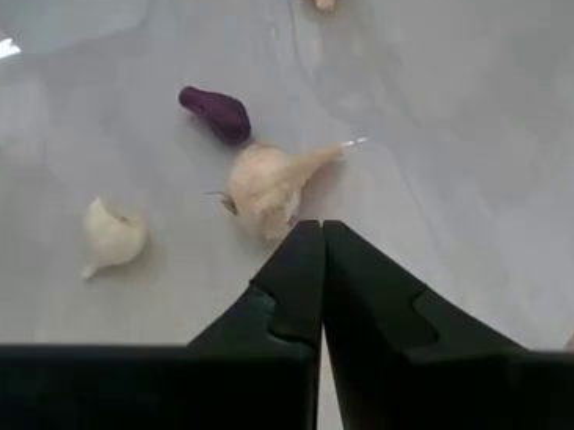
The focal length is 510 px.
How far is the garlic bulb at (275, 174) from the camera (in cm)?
24.4
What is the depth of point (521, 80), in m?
0.284
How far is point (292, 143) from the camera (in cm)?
29.4
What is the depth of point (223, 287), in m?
0.243
